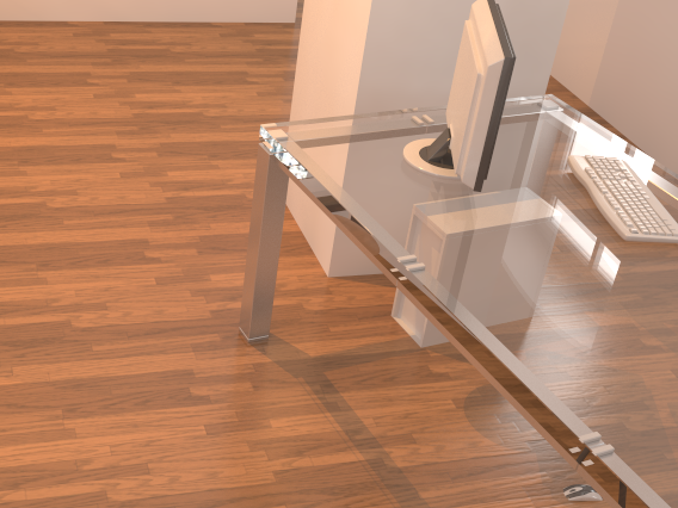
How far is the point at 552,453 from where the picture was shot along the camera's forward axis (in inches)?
126

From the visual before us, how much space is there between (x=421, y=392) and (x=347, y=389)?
0.78 ft

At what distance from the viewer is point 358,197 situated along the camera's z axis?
282cm

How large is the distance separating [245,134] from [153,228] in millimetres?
976

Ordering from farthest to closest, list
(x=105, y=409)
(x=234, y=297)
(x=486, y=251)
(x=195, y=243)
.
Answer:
(x=195, y=243), (x=234, y=297), (x=105, y=409), (x=486, y=251)

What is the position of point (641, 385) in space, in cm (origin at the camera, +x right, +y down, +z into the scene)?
(63, 28, 226)

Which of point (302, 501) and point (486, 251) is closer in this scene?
point (486, 251)

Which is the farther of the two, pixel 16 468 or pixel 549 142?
pixel 549 142

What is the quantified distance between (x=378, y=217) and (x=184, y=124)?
90.1 inches

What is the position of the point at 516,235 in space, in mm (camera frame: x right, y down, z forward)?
(453, -46, 2754)

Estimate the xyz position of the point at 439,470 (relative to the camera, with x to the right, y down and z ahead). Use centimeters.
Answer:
(29, 63, 306)

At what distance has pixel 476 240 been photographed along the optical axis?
8.87ft

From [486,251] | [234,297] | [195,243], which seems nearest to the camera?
[486,251]

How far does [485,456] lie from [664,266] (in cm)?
80

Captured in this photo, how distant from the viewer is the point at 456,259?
2607mm

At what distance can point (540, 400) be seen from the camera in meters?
2.17

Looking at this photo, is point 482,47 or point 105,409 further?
point 105,409

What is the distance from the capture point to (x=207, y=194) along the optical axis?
4.28 metres

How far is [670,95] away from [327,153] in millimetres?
2594

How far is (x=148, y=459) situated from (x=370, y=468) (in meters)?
0.63

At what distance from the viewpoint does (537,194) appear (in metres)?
2.97

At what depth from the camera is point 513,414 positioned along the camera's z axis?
3332 mm

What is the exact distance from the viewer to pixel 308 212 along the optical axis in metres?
4.04
